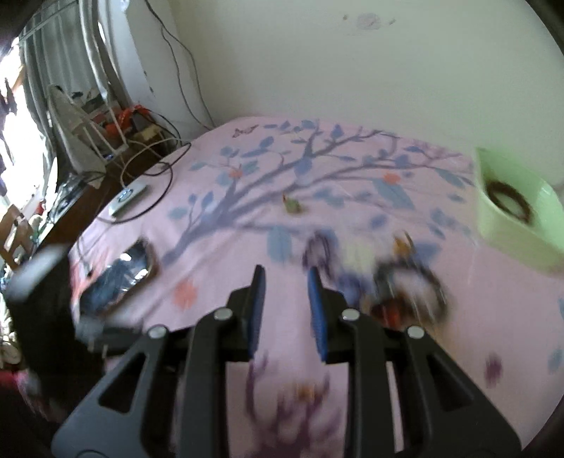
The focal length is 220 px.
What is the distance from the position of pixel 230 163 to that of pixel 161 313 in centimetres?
27.0

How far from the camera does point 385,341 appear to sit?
0.207 ft

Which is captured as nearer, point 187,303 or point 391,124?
point 187,303

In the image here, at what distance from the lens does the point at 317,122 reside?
0.425 meters

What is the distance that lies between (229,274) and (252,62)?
464 mm

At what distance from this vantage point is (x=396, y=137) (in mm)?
330

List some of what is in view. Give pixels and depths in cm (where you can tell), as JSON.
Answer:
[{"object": "remote", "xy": [127, 197], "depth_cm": 35.3}, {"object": "pale green box", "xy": [518, 211]}]

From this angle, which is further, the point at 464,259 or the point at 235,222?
the point at 235,222

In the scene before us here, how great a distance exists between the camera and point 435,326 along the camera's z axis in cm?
12.8

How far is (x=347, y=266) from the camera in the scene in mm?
187

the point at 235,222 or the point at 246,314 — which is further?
the point at 235,222

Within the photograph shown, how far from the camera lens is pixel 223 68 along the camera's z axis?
45.8 cm

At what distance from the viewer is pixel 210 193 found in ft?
1.026

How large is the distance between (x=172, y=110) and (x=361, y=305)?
2.391ft

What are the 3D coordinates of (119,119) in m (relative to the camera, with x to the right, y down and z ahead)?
(-0.594, -0.370, 0.541)

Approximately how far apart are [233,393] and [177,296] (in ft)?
0.380

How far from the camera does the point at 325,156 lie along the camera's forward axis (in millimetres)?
330

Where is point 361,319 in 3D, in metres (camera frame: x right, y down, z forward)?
(0.028, 0.035, 0.071)
